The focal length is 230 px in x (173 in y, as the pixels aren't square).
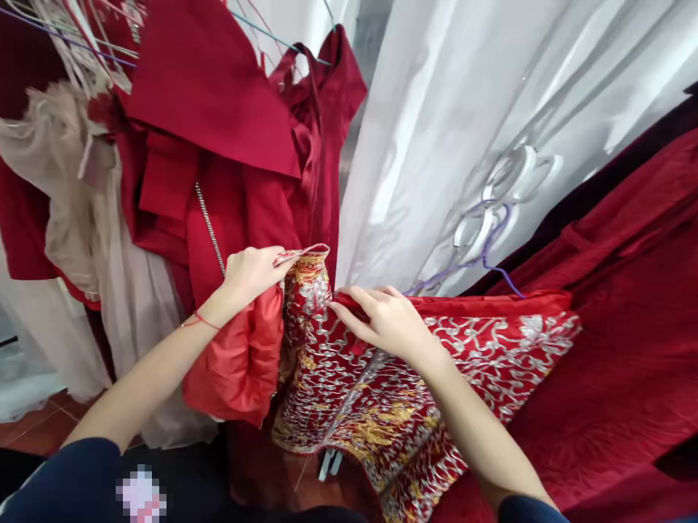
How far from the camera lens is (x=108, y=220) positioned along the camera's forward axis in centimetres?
35.9

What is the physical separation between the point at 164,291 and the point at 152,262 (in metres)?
0.092

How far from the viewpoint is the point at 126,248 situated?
1.246 ft

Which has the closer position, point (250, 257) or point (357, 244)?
point (250, 257)

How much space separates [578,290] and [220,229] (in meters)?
0.599

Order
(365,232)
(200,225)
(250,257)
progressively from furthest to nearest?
(365,232)
(200,225)
(250,257)

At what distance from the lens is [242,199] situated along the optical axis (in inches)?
14.43

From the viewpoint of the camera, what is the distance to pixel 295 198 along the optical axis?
41.5cm

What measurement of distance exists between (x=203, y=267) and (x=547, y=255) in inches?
26.02

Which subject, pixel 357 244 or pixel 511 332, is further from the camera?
pixel 357 244

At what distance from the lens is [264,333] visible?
0.343 metres

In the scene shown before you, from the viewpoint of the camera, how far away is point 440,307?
331 mm

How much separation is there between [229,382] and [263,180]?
443mm

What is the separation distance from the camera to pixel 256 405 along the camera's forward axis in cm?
39.0

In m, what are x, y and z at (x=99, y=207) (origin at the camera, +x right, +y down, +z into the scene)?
(-0.471, -0.137, 0.349)

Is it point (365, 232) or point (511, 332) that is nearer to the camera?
point (511, 332)

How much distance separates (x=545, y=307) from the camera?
0.400 meters

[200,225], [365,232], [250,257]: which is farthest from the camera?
[365,232]

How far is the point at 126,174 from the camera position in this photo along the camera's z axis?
27.0cm

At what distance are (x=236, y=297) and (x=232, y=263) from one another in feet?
0.203

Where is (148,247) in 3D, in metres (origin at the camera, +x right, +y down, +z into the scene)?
(-0.401, -0.039, 0.390)

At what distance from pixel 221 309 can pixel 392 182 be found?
1.953 feet

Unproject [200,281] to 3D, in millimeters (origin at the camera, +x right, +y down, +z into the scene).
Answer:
(-312, 56, 431)
